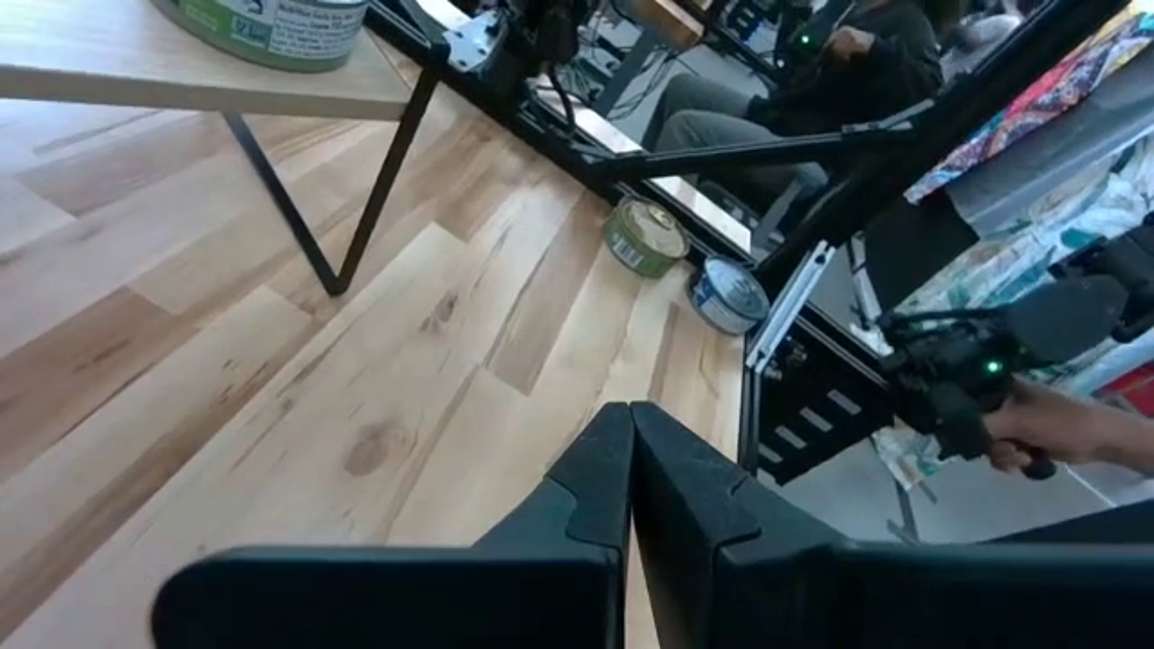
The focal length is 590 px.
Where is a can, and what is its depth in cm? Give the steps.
Location: (646, 242)
Endpoints: (615, 209), (671, 265)
Span in pixels = sqrt((671 - 615)**2 + (265 - 209)**2) = 79 px
Actual span ~ 8.1 cm
Distance from the camera = focal length * actual span / span in pixels = 590 * 8.1 / 79 = 60.5 cm
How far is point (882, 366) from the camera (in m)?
0.72
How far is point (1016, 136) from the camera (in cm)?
319.7
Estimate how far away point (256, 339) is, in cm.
32.4
